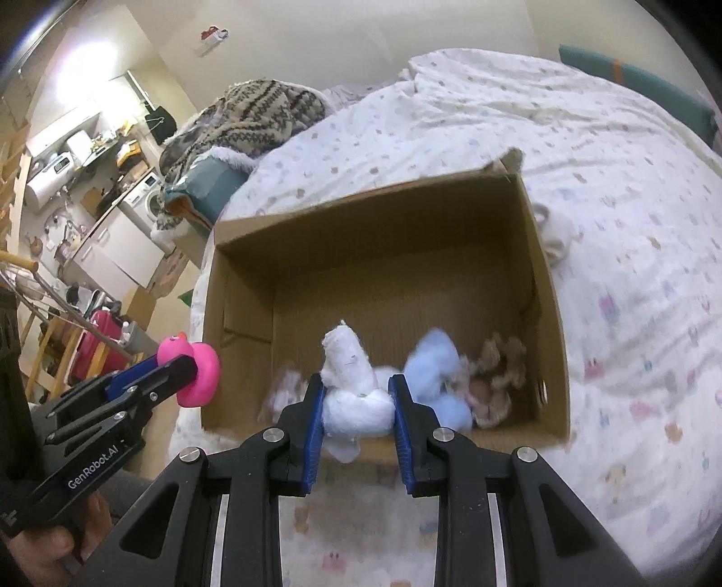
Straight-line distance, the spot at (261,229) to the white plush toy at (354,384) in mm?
approximately 186 millimetres
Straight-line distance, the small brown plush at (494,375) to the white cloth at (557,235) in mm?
approximately 161 millimetres
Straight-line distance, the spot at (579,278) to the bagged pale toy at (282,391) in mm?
approximately 342 millimetres
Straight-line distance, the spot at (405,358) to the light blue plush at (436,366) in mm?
approximately 75 millimetres
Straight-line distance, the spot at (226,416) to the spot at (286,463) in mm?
approximately 209 millimetres
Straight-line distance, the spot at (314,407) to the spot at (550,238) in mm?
approximately 274 millimetres
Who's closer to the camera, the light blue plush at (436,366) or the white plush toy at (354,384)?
the white plush toy
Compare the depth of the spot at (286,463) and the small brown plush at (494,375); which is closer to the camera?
the spot at (286,463)
